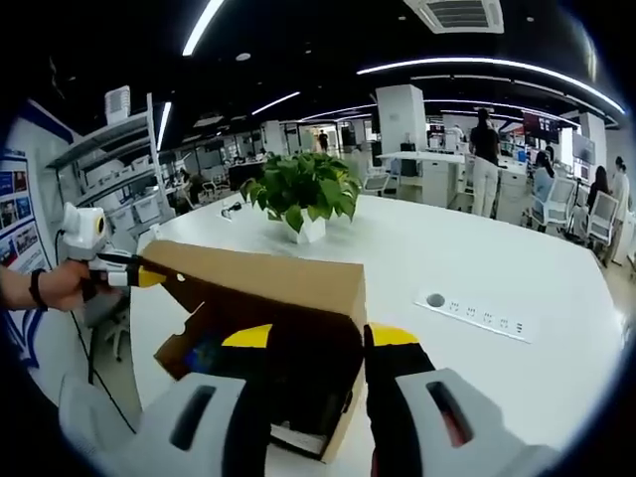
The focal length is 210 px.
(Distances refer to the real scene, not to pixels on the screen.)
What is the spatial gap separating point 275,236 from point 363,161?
4729 mm

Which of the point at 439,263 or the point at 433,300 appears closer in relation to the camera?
the point at 433,300

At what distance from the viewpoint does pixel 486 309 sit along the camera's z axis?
0.313m

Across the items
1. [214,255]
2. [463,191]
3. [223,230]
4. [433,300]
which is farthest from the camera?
[463,191]

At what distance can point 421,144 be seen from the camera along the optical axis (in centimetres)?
441.9

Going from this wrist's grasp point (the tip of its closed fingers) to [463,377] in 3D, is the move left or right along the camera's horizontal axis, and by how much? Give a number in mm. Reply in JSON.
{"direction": "right", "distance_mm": 217}

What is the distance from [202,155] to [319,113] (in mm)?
3711

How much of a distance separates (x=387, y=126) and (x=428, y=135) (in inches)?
47.81

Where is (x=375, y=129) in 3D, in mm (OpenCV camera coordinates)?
(1567, -2935, 5157)

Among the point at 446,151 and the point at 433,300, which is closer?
the point at 433,300

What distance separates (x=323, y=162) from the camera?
0.589 m

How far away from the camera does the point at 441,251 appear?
53.1 cm

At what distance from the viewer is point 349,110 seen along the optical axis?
17.369ft

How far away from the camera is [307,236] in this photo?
2.230 feet

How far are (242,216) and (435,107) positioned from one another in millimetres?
6223

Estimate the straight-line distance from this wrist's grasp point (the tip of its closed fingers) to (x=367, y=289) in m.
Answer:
0.347

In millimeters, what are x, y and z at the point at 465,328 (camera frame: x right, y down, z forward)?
(276, 176, 294)

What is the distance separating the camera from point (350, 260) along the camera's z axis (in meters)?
0.566

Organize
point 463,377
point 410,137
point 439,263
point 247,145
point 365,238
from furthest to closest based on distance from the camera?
point 247,145, point 410,137, point 365,238, point 439,263, point 463,377

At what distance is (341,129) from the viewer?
18.018 ft

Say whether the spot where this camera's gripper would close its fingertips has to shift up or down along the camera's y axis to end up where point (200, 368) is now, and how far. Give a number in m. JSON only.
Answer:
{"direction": "down", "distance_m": 0.165}

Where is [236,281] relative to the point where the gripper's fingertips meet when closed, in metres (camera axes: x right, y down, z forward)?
(-0.071, -0.022, 0.013)

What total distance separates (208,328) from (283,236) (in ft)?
1.595

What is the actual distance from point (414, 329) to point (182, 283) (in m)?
0.404

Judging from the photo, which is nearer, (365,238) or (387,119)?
(365,238)

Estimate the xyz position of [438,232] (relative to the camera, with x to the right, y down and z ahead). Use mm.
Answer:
(412, -11, 637)

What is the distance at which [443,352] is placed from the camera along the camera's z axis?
26.7 cm
